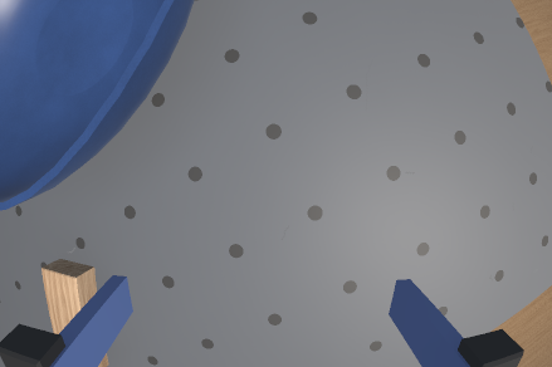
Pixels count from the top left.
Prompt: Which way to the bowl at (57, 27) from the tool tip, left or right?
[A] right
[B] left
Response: [B]

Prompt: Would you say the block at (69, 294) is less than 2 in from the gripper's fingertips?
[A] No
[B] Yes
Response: [A]

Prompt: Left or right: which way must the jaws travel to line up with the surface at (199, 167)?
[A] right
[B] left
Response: [B]

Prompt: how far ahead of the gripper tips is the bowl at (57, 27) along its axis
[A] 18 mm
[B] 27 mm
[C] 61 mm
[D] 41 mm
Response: [C]

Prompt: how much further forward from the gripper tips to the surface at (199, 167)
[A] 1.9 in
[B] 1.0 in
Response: [A]

